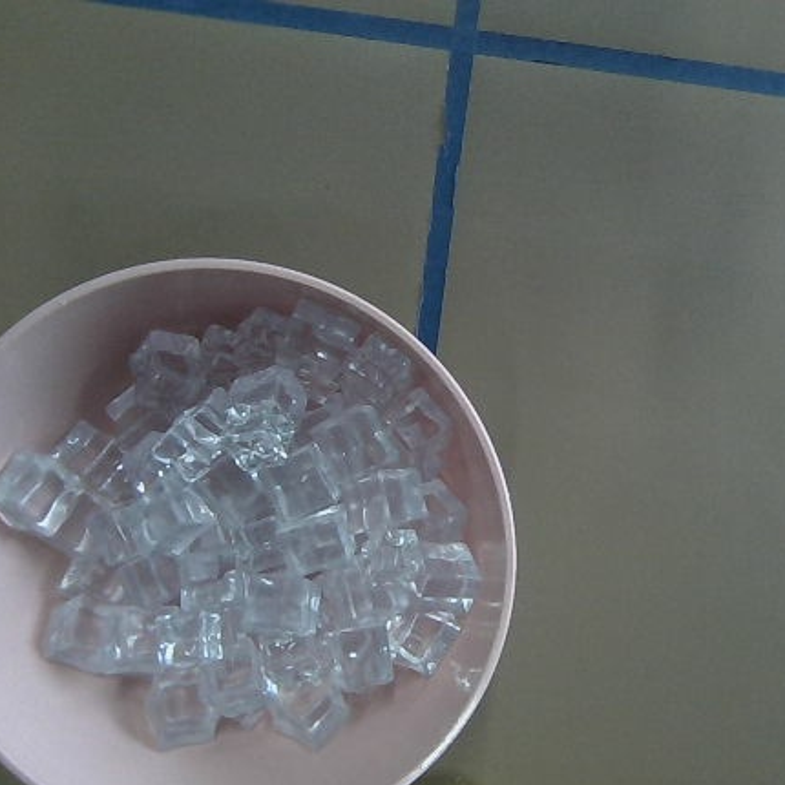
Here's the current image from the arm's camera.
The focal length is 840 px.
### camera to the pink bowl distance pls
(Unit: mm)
314 millimetres from the camera.

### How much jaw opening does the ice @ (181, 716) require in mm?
Something like 26 millimetres.

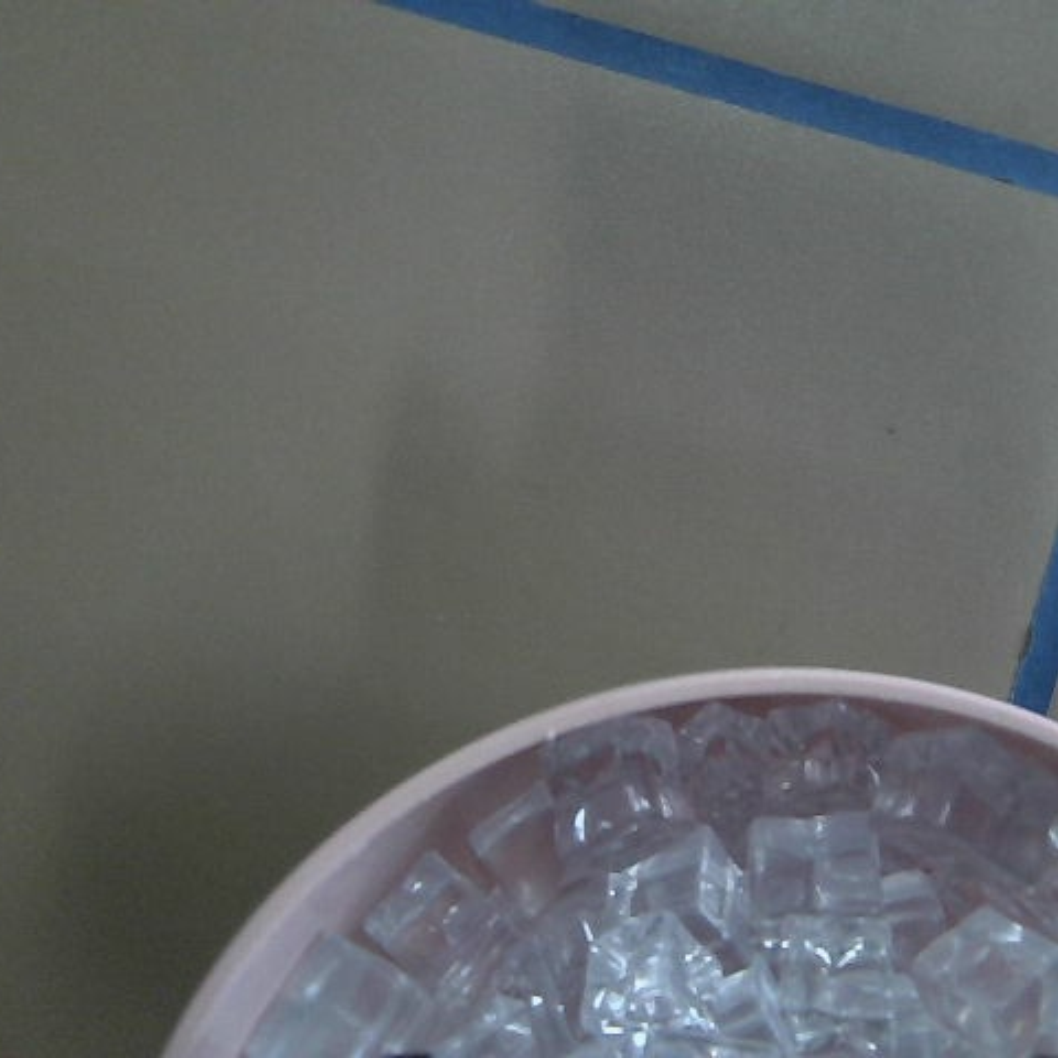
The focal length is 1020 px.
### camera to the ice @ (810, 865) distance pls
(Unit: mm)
194 millimetres from the camera.

